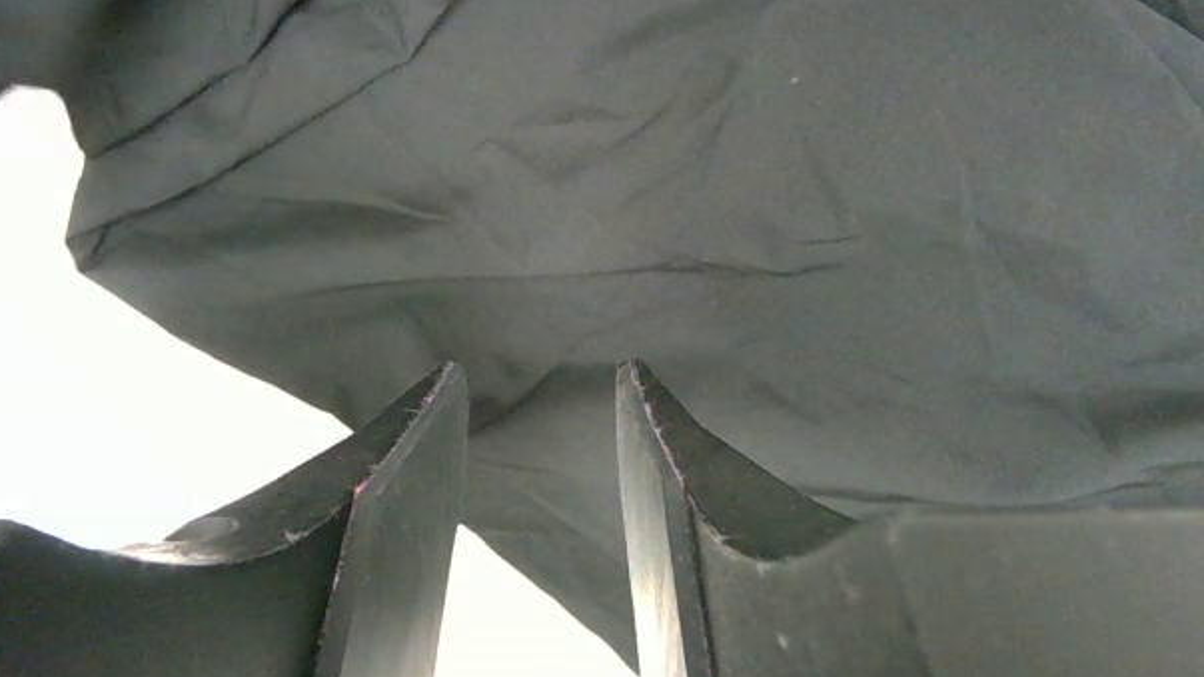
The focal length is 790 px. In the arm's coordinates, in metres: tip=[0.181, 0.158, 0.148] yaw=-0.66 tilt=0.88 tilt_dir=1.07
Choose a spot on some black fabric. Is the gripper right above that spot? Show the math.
Black fabric: at (793, 100)
Where the gripper would land: (622, 330)
Offset right in the image ≈ 0.054 m
Offset up in the image ≈ 0.069 m
Image right, in the arm's axes = (cos(yaw), sin(yaw)) = (cos(-0.66), sin(-0.66)) = (0.790, -0.613)
Image up, in the arm's axes = (-sin(yaw), cos(yaw)) = (0.613, 0.790)
Move = offset right × image right + offset up × image up = 0.054 × (0.790, -0.613) + 0.069 × (0.613, 0.790) = (0.085, 0.021) m
Target = tip + move = (0.181, 0.158) + (0.085, 0.021) = (0.266, 0.179) m
Distance to move = √(0.085² + 0.021²) = 0.088 m
Lined up (within 0.02 m)? 0.088 ≥ 0.02, so no
